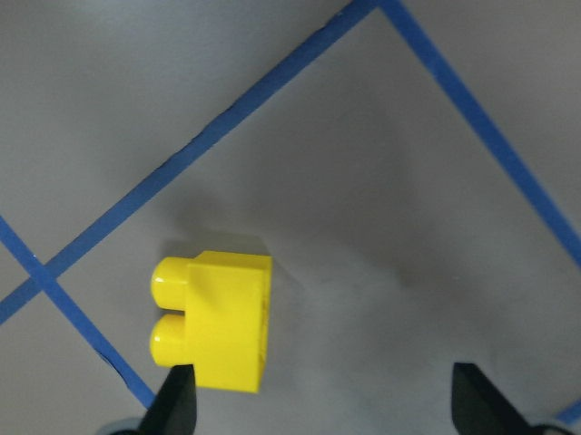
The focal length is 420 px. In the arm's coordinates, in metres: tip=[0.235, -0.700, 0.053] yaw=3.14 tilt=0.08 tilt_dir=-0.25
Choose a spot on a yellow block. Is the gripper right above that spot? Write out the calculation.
Yellow block: pixel (221, 289)
Spot straight below the gripper: (326, 320)
Error right in the image ≈ -0.046 m
Error up in the image ≈ 0.025 m
Image right, in the arm's axes = (cos(yaw), sin(yaw)) = (cos(3.14), sin(3.14)) = (-1.000, 0.002)
Image up, in the arm's axes = (-sin(yaw), cos(yaw)) = (-0.002, -1.000)
Move = error right × image right + error up × image up = -0.046 × (-1.000, 0.002) + 0.025 × (-0.002, -1.000) = (0.046, -0.025) m
Target = tip + move = (0.235, -0.700) + (0.046, -0.025) = (0.281, -0.725) m
Length of the move = √(0.046² + (-0.025)²) = 0.052 m
Lined up (within 0.02 m)? 0.052 ≥ 0.02, so no
